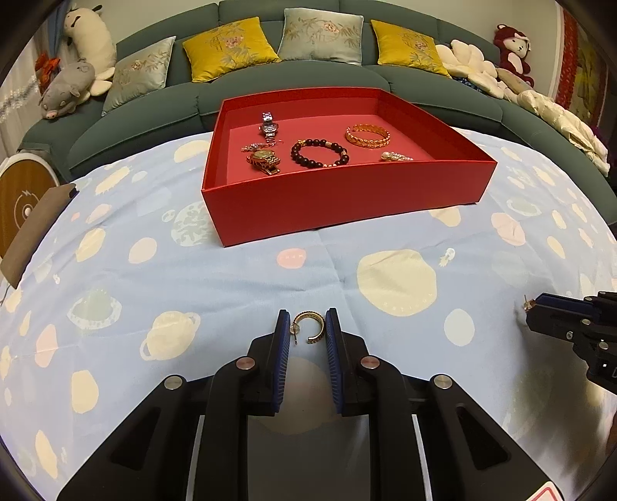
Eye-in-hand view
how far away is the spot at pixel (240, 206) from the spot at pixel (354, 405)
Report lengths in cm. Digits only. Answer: 11.8
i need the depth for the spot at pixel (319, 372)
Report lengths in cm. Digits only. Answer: 11.0
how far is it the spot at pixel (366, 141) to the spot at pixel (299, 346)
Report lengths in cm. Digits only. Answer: 23.2
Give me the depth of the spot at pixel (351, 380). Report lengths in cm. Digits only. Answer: 7.3
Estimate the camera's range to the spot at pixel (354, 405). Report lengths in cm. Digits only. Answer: 6.5
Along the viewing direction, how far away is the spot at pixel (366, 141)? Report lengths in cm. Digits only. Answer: 24.6
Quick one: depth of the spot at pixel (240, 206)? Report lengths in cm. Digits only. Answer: 13.5
